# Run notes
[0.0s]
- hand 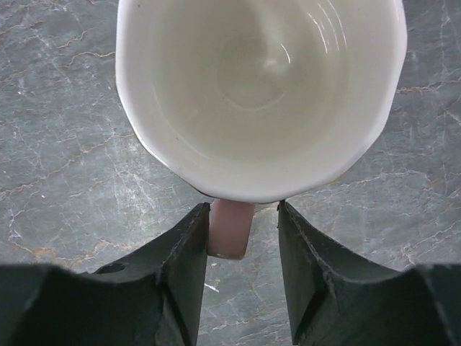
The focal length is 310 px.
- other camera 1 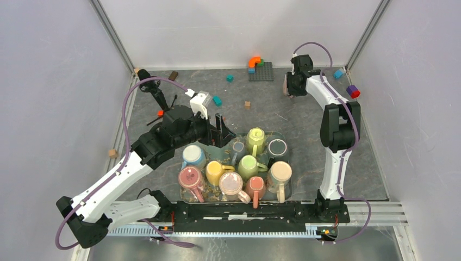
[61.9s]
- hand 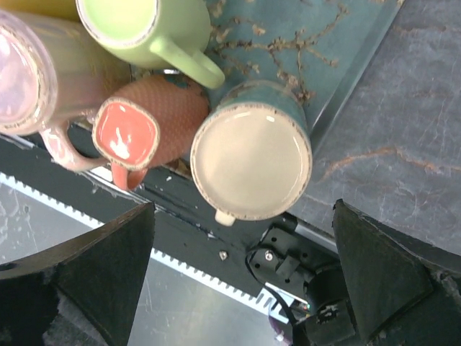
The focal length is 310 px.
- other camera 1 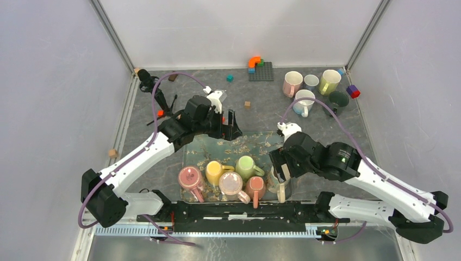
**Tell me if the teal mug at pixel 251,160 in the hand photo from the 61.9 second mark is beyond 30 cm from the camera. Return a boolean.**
False

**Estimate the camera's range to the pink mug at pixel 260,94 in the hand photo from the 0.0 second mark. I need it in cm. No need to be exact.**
Roughly 11 cm.

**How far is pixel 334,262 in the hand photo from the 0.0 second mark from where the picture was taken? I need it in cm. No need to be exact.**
8 cm from the camera.

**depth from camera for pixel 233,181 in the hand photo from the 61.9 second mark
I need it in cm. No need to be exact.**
It's about 19 cm away.

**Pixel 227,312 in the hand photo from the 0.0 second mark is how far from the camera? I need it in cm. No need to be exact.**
Maybe 24 cm.

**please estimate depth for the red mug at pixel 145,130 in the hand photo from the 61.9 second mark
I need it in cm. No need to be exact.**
I'd estimate 23 cm.

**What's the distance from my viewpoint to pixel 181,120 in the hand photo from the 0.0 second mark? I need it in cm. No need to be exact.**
Depth: 10 cm.

